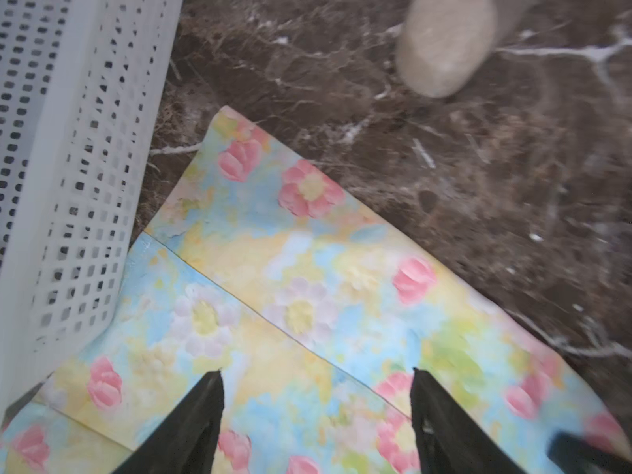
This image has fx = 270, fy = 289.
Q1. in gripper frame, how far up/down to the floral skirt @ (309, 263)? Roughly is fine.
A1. Down 2 centimeters

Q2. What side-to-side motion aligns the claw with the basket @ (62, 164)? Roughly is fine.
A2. Left 13 centimeters

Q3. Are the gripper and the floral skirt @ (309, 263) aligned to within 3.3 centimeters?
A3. Yes

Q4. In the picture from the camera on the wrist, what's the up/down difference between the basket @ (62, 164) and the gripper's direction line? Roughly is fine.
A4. Up 6 centimeters

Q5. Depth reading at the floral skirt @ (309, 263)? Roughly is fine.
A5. 21 centimeters

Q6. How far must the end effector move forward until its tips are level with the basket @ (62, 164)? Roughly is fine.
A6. 7 centimeters

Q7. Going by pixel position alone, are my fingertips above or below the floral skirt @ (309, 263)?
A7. Below

